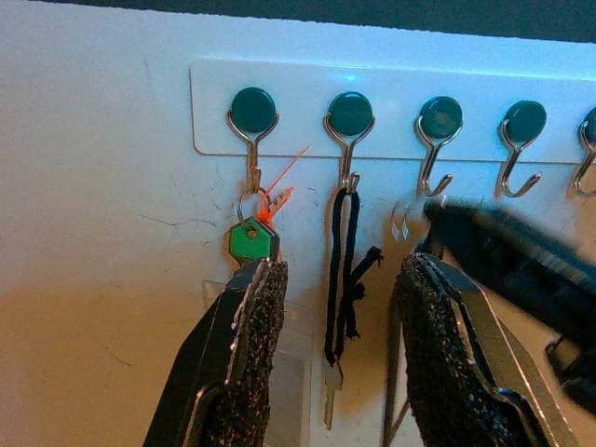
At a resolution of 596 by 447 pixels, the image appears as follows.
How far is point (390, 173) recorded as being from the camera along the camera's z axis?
0.458 feet

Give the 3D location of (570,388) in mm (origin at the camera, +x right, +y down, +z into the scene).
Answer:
(80, 50, 113)

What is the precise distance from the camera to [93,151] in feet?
0.404

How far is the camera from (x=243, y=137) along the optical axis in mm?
127

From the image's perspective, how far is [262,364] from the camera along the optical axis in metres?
0.083

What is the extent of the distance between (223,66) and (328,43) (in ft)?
0.112

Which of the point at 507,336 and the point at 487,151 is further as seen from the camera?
the point at 487,151

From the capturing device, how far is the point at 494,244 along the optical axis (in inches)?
4.80

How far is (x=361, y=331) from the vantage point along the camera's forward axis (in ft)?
0.510

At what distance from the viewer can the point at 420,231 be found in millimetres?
146

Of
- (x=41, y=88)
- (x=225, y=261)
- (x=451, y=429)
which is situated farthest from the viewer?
(x=225, y=261)

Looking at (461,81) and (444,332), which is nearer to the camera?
(444,332)

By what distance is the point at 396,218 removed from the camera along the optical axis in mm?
144

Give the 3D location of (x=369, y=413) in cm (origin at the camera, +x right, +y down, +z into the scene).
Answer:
(3.0, 8.5, 16.9)

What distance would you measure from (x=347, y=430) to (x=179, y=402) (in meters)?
0.132

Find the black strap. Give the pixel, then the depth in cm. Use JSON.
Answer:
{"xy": [346, 270], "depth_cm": 14.7}

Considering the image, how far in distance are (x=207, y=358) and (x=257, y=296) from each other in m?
0.019

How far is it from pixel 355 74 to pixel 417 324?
82 mm
